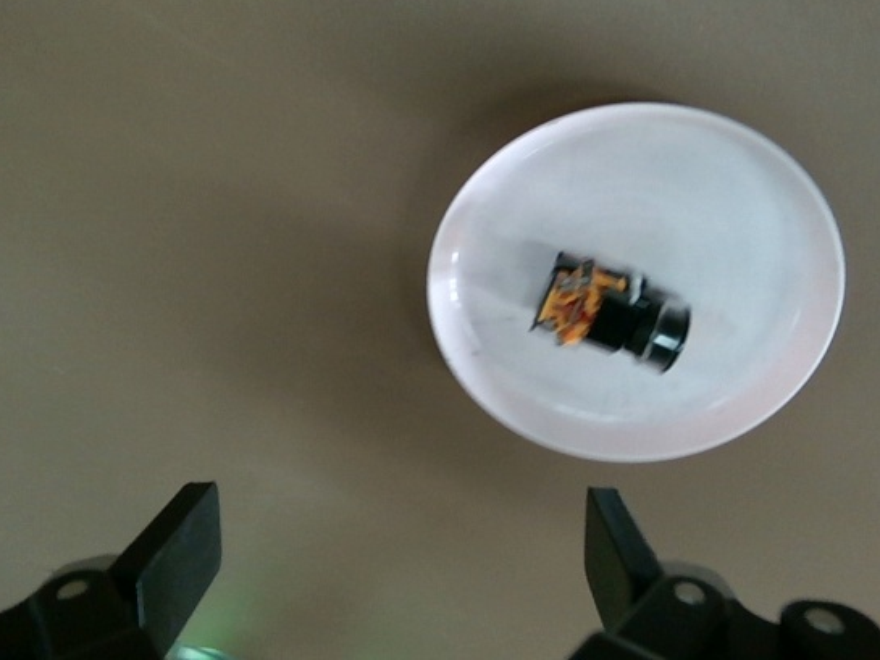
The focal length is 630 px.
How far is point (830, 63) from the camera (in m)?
0.247
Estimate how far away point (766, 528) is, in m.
0.355
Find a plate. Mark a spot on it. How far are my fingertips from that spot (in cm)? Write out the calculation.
Where the fingertips would meet: pixel (408, 502), depth: about 16.4 cm
Plate: pixel (674, 192), depth: about 27.7 cm
Forward = object depth - fingertip depth = 27.7 - 16.4 = 11.3 cm
Right of the fingertips: about 11.0 cm
Down from the fingertips: about -9.6 cm
Total distance = sqrt(forward^2 + right^2 + down^2) = sqrt(11.3^2 + 11.0^2 + (-9.6)^2) = 18.5 cm
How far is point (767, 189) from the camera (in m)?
0.264
